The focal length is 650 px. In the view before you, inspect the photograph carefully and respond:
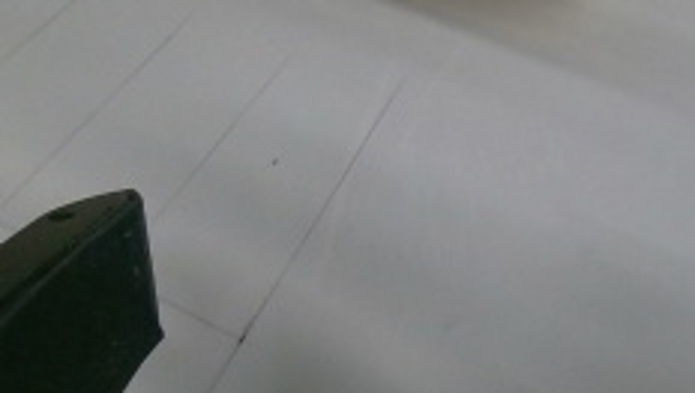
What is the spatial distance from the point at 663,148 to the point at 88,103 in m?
0.136

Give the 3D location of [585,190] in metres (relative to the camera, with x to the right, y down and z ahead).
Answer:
(0.054, -0.001, 0.142)

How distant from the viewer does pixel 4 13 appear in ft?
0.581

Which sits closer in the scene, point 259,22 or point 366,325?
point 366,325

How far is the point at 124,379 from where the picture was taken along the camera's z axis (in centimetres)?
8.4

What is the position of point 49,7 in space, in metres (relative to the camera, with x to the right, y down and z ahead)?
(-0.077, -0.049, 0.179)

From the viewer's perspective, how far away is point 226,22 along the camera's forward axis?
0.175 metres

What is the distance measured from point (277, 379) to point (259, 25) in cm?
9.6

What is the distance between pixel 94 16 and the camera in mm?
177

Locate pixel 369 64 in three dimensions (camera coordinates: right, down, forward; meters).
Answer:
(0.006, -0.033, 0.165)

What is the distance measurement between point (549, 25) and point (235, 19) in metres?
0.085

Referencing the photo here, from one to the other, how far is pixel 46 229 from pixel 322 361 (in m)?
0.058

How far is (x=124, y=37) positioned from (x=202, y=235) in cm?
6.5

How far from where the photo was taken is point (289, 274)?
0.434 ft

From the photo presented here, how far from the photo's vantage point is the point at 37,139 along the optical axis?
0.503 ft

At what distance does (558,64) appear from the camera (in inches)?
6.48

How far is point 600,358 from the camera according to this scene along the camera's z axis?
120 millimetres

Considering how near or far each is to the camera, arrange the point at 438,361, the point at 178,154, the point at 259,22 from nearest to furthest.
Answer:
the point at 438,361
the point at 178,154
the point at 259,22

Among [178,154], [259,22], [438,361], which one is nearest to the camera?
[438,361]

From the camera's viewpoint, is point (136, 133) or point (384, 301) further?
point (136, 133)

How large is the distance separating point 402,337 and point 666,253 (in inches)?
2.36

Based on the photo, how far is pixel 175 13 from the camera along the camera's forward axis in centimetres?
17.7

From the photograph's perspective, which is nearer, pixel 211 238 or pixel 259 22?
pixel 211 238
